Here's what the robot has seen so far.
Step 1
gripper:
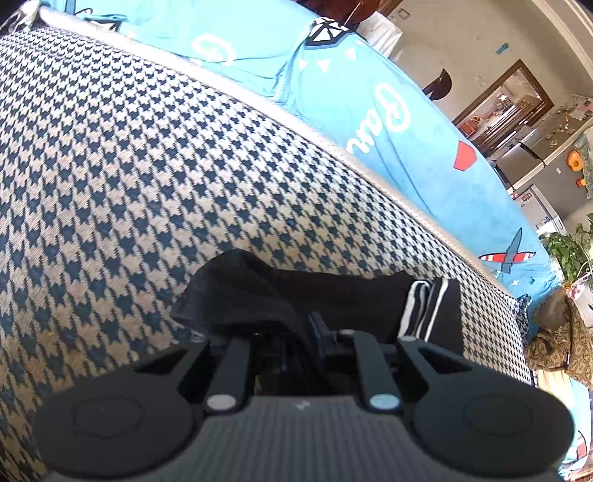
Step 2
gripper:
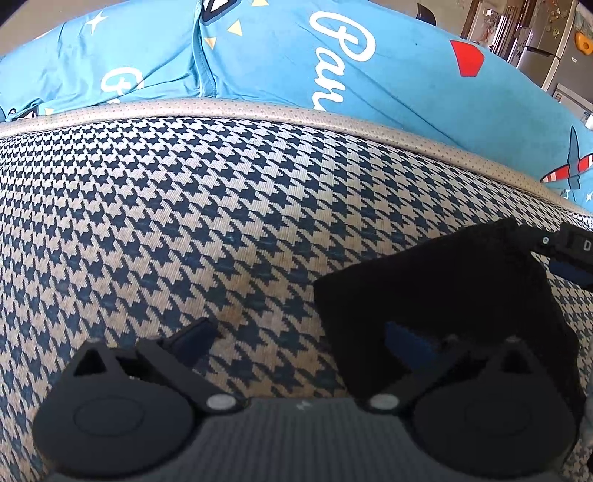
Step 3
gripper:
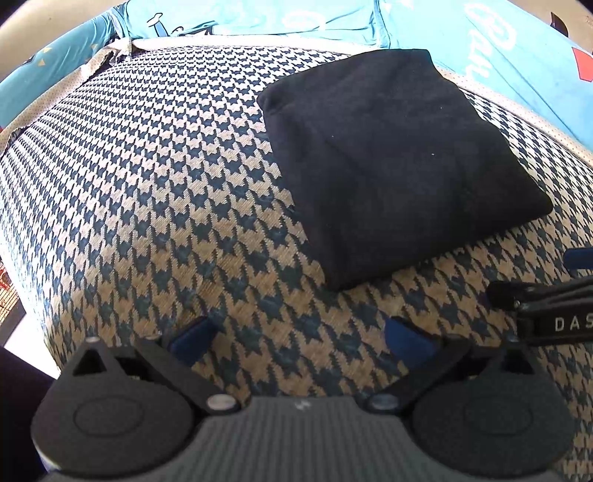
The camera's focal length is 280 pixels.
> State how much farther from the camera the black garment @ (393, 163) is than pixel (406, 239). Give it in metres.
Something like 0.026 metres.
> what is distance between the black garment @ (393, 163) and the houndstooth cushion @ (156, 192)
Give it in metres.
Estimated: 0.191 metres.
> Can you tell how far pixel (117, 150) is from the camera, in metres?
It's about 0.240 metres away.
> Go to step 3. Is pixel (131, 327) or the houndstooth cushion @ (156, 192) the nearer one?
Pixel (131, 327) is in front.
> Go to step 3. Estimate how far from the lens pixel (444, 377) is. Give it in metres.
I'd say 0.070 metres.
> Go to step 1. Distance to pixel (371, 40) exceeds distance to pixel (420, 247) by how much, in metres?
That's about 0.925 metres.
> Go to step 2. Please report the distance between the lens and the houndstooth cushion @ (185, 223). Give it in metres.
I'd say 0.193 metres.
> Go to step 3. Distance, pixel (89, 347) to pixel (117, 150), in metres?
~0.262 metres
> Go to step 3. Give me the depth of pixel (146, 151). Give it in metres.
Pixel (146, 151) sits about 0.235 metres away.
